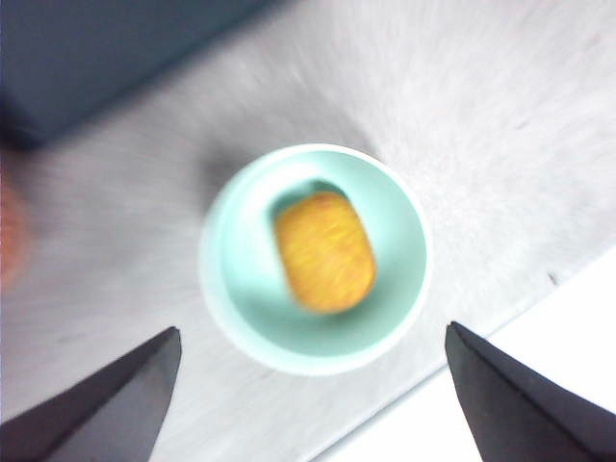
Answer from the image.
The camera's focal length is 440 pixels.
From this vantage point, how far off is the spot at [257, 131]? roughly 11.1 inches
What's the straight distance from the spot at [142, 174] over to the spot at [195, 255]? roughly 2.4 inches
Using depth, how far is the spot at [94, 349] from the spot at [257, 131]? roughly 6.8 inches
distance camera the spot at [195, 255] roughly 11.1 inches
